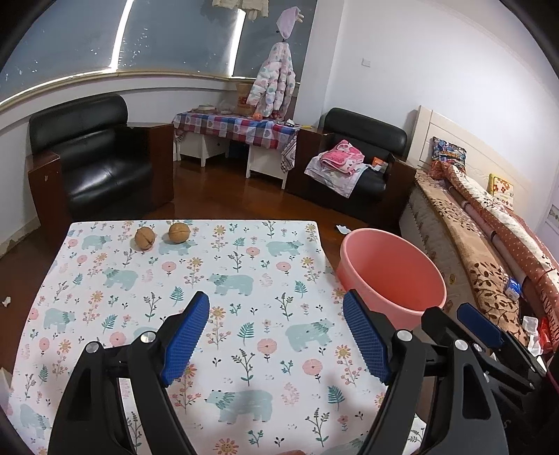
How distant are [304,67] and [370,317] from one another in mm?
2312

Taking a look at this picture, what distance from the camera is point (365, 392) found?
18.2 cm

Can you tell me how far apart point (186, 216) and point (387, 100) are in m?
2.049

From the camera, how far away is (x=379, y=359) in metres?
0.066

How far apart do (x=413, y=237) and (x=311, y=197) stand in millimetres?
845

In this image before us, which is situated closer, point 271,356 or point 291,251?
point 271,356

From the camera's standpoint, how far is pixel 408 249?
0.404 metres

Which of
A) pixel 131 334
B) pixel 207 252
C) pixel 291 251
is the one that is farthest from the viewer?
pixel 291 251

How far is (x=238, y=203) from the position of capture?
149.9 cm

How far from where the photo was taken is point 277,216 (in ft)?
4.732

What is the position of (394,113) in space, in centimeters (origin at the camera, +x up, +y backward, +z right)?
(119.9, -161.8, 113.6)

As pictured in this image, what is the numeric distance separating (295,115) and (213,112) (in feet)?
2.764

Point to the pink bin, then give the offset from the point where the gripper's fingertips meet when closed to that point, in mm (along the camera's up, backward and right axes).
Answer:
[389, 276], offset (-54, -312, 256)

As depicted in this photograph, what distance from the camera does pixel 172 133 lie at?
3.467 ft

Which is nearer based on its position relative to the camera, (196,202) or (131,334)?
(131,334)

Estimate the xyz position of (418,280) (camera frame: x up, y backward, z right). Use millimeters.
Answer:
(-91, -381, 297)

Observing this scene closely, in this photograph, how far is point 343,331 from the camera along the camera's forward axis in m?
0.252

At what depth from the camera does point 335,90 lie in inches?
68.16
